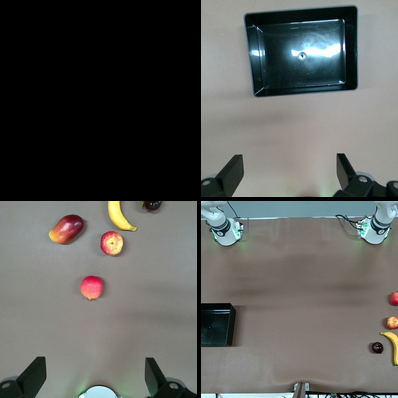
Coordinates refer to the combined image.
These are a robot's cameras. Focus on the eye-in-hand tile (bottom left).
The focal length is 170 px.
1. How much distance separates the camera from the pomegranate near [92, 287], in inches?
21.9
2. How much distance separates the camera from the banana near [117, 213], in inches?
20.5
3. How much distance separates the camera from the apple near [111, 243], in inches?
20.4
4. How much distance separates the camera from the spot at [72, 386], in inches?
28.9
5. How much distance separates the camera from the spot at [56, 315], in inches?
26.2
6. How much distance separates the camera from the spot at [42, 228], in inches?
23.4
